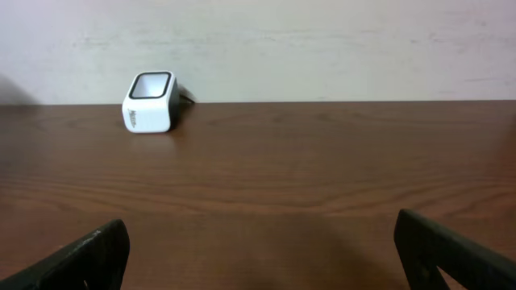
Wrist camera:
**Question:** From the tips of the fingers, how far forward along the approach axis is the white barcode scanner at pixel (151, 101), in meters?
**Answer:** 0.392 meters forward.

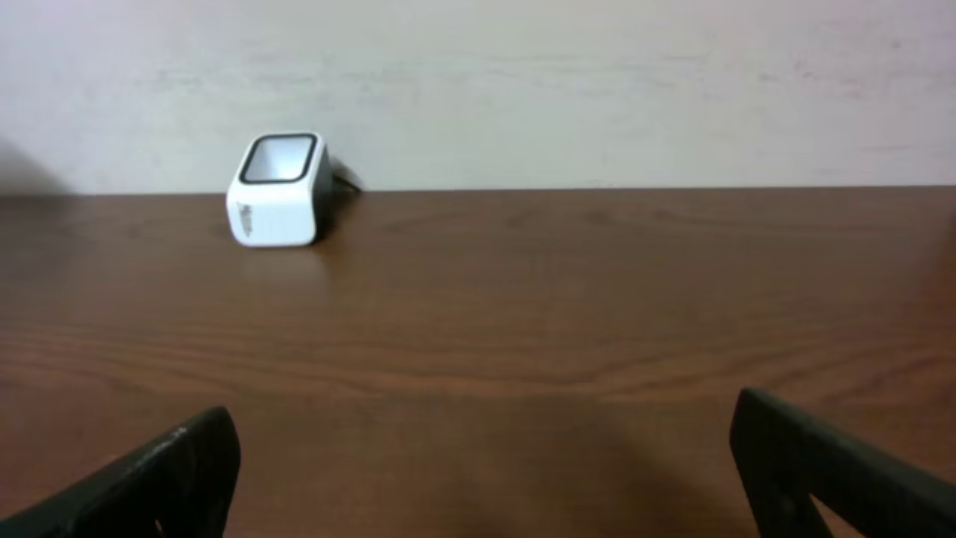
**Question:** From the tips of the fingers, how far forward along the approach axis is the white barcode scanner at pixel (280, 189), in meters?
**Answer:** 0.392 meters forward.

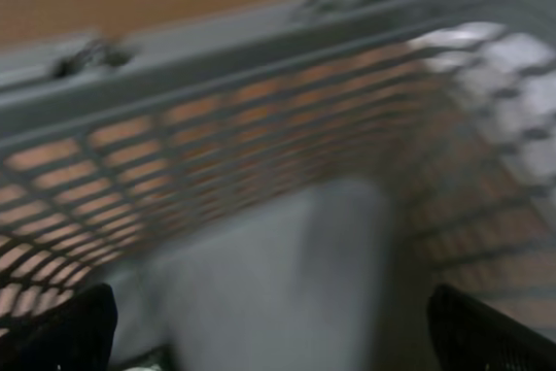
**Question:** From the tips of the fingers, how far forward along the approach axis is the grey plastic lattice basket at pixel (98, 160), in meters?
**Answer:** 0.093 meters forward.

